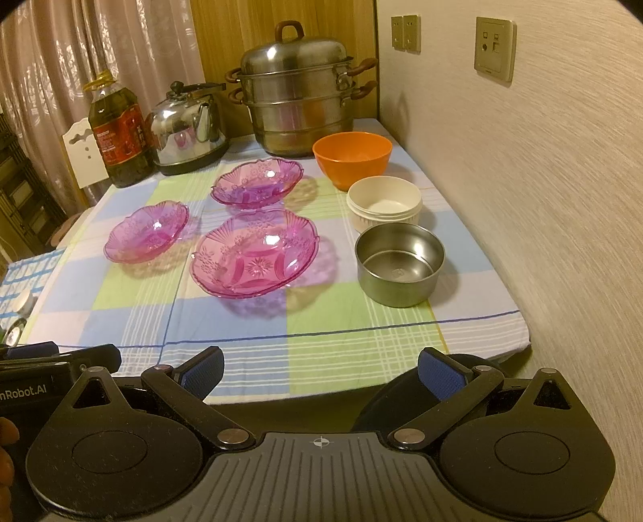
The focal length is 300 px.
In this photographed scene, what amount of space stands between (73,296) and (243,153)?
532mm

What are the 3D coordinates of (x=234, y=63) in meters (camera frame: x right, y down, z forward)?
(-0.233, -0.589, 0.652)

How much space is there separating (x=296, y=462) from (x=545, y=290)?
0.333 metres

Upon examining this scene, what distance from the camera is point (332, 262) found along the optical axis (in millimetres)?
408

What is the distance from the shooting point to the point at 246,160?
0.689 meters

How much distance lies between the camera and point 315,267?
0.405 metres

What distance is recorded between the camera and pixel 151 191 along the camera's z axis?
24.70 inches

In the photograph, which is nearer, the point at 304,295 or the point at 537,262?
the point at 537,262

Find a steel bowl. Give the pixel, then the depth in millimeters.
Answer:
[400,268], 384 millimeters

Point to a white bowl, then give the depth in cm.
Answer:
[383,203], 49.7 cm

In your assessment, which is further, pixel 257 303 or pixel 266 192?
pixel 266 192

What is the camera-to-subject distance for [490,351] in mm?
287

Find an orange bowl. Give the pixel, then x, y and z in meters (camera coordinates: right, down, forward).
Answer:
[353,153], at (0.068, -0.249, 0.572)

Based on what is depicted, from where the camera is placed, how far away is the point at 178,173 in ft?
2.226

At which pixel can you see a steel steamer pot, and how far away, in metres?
[299, 92], 0.533 metres

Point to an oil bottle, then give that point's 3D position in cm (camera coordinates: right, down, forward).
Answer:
(117, 136), at (-52.8, -36.8, 59.6)

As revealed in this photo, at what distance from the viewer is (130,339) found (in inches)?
13.25

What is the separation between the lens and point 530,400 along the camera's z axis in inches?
2.39

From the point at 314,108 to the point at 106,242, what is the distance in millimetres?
515

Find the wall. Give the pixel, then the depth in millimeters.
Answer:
(523,201), 285 millimeters

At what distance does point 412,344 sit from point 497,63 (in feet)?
1.174

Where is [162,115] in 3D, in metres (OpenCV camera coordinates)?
(-0.388, -0.400, 0.596)

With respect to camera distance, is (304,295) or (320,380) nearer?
(320,380)
